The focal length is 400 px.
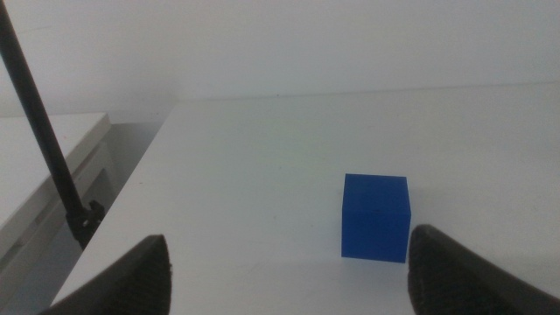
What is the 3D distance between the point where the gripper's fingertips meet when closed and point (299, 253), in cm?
22.8

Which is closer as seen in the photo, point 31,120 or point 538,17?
point 31,120

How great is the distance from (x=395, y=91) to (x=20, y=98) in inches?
19.55

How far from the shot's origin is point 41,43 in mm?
609

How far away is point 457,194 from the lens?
390 millimetres

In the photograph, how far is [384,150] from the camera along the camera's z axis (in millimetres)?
474

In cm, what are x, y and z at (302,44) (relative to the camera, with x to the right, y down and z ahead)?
(3.3, -16.9, 59.1)

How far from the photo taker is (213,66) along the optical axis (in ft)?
2.022

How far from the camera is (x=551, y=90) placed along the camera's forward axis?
0.580m

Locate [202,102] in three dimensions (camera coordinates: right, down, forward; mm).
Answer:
(-128, -90, 656)

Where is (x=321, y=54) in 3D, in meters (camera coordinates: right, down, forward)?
(0.063, -0.155, 0.598)

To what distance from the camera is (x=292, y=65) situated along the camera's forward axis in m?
0.608

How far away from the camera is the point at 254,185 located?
0.435m

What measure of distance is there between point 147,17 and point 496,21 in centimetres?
49.8

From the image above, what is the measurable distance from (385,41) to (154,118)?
390mm

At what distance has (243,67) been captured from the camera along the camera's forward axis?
2.016ft

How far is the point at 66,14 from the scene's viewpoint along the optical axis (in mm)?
585

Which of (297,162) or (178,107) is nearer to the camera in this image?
(297,162)

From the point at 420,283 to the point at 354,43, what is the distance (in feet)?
1.709

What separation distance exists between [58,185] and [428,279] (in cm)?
43.1

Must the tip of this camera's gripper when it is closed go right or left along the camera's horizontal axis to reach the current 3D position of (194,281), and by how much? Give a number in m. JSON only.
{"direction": "left", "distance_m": 0.073}

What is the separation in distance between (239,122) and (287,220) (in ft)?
0.774

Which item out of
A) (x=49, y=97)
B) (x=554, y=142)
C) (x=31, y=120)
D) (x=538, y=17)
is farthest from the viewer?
(x=49, y=97)

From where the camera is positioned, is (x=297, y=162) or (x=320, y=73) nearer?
(x=297, y=162)

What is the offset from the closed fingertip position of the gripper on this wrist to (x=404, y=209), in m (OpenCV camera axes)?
(0.090, 0.008, 0.179)

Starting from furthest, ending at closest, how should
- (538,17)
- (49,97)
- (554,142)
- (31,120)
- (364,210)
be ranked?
(49,97), (538,17), (554,142), (31,120), (364,210)

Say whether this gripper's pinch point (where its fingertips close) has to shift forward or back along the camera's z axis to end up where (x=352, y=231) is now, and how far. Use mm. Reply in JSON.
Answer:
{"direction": "forward", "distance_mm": 194}
